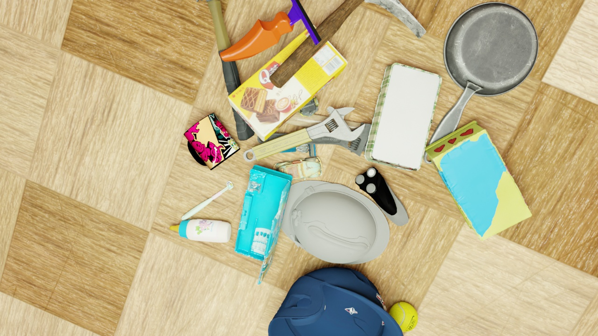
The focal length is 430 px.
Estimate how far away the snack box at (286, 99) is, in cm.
87.2
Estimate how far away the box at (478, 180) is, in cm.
88.9
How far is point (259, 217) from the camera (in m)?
0.880
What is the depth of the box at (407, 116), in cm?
87.8
